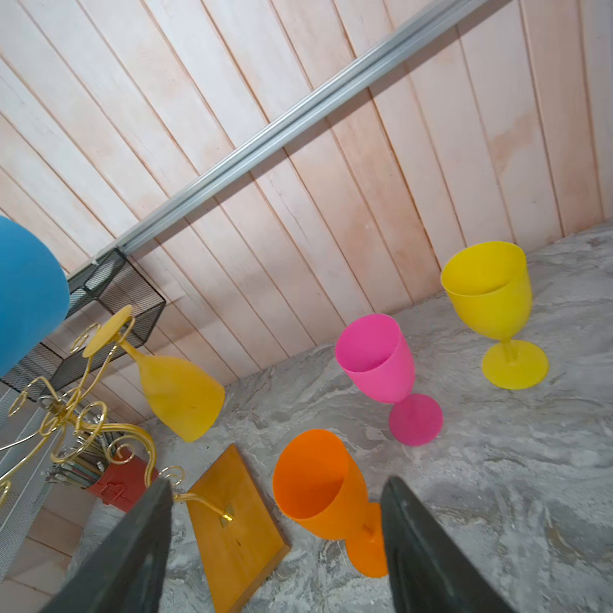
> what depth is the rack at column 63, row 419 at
0.379 metres
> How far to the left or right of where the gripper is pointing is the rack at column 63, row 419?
left 0.231 metres
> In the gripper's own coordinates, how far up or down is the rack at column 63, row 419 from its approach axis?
down 0.193 metres
